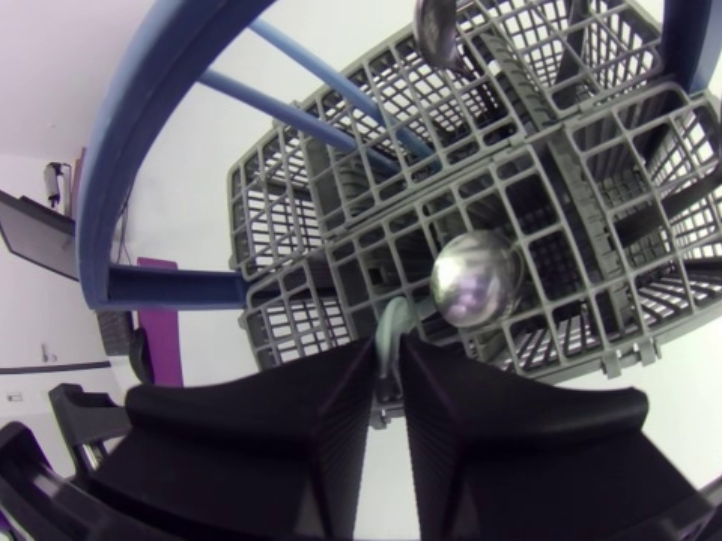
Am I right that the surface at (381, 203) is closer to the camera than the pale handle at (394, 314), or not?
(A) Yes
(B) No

B

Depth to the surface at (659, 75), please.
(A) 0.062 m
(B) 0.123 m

A

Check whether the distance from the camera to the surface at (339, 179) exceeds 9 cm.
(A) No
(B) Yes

B

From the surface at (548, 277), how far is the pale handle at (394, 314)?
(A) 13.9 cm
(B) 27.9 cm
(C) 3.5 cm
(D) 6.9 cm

A

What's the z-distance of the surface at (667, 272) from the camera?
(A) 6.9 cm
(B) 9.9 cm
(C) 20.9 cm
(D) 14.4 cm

D

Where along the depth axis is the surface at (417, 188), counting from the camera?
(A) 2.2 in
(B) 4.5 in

B

